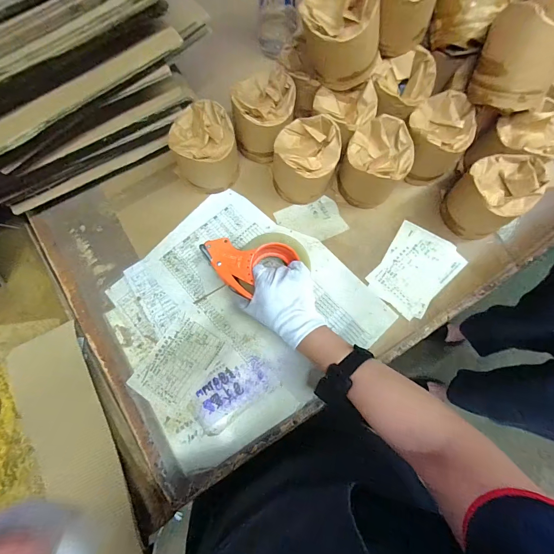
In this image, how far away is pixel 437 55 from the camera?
512 mm

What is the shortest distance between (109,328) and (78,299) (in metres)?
0.08

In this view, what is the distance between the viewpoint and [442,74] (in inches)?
20.77

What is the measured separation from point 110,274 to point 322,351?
0.39 metres

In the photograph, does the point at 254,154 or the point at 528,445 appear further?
the point at 528,445

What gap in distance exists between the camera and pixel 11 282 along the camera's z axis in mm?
545

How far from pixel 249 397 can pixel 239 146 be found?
443 mm

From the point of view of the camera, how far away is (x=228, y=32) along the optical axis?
61.2cm

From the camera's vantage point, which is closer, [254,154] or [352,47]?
[352,47]

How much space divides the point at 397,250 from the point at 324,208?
0.15 meters

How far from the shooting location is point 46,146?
41.8 centimetres

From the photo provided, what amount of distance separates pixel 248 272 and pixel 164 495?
356 mm

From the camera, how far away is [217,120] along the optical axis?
49.2 centimetres

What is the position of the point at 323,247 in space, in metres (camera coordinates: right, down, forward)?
(0.082, -0.051, 0.550)

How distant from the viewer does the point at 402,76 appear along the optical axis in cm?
53.4

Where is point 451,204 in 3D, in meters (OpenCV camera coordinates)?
(0.300, -0.124, 0.539)

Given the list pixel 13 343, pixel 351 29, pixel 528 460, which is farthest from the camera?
pixel 528 460

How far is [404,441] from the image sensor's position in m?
0.31

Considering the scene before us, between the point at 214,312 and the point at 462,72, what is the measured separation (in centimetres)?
56.7

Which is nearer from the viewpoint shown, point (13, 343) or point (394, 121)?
point (394, 121)

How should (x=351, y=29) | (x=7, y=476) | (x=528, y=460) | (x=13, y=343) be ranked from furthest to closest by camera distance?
(x=528, y=460) → (x=13, y=343) → (x=7, y=476) → (x=351, y=29)

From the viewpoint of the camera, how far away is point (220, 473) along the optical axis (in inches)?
18.75

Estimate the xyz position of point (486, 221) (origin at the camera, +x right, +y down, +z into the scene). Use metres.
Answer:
(0.345, -0.091, 0.517)
